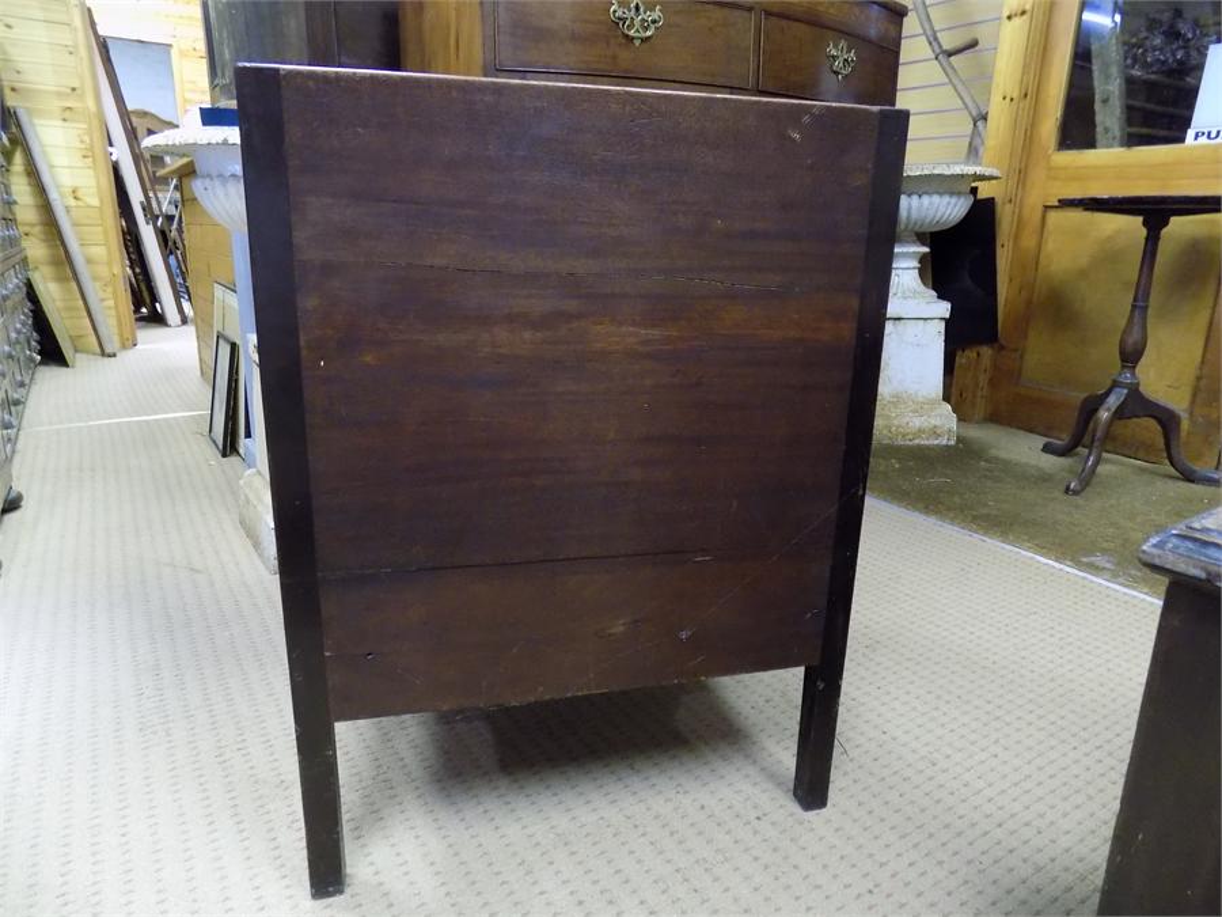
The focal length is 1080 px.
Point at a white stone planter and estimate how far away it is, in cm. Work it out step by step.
Position in the image: (231, 216)
Opposite edges: (194, 114), (272, 571)
Size in the image = sqrt((272 - 194)**2 + (571 - 114)**2) = 464 px
Real size ~ 96.4 cm
Depth = focal length * real size / size in the image = 1080 * 96.4 / 464 = 224.4 cm
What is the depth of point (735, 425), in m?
1.437
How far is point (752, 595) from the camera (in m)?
1.506
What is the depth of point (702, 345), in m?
1.402
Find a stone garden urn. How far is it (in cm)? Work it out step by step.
Position in the image: (921, 307)
Opposite edges: (904, 440), (937, 166)
Size in the image = sqrt((937 - 904)**2 + (440 - 166)**2) = 276 px
Real size ~ 88.6 cm
Depth = focal length * real size / size in the image = 1080 * 88.6 / 276 = 346.7 cm
